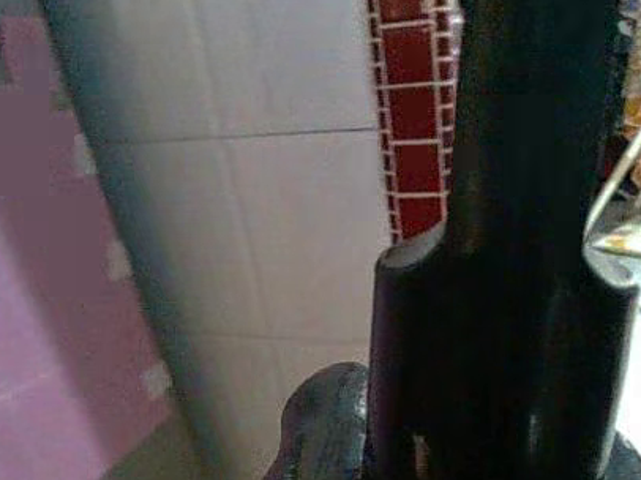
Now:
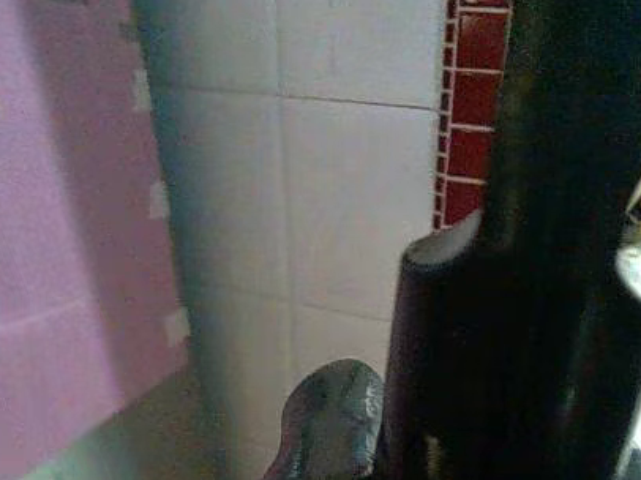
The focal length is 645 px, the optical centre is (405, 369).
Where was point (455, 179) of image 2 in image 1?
[406, 195]
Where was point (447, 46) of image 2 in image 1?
[376, 65]
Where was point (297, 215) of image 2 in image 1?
[260, 252]
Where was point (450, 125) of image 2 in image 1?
[392, 143]
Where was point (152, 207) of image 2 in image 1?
[112, 268]
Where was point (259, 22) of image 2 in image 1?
[192, 70]
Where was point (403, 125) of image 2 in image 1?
[347, 149]
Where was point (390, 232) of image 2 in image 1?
[353, 257]
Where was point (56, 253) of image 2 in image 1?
[15, 330]
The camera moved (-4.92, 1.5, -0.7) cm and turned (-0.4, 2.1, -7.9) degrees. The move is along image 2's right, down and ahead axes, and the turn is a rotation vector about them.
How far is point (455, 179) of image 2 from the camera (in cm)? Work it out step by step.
Match in image 1: (406, 195)
Lens distortion: small
With the camera's turn undone = (406, 195) rotated by (0.4, -2.1, 7.9) degrees = (407, 190)
Disparity in x = 407 − 455 = -48 px
Pixels from centre = 407 − 405 = 2 px
Depth = (focal length × move right − pixels from centre × move ahead) / disparity = (645 × (-4.92) − 2 × (-0.7)) / (-48) = (-3173.4 − (-1.4)) / (-48) = -3172 / (-48) = 66.1 cm
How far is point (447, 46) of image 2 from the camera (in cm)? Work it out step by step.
Match in image 1: (376, 65)
Lens distortion: small
With the camera's turn undone = (376, 65) rotated by (0.4, -2.1, 7.9) degrees = (395, 56)
Disparity in x = 395 − 447 = -52 px
Pixels from centre = 395 − 405 = -10 px
Depth = (focal length × move right − pixels from centre × move ahead) / disparity = (645 × (-4.92) − (-10) × (-0.7)) / (-52) = (-3173.4 − 7) / (-52) = -3180.4 / (-52) = 61.2 cm
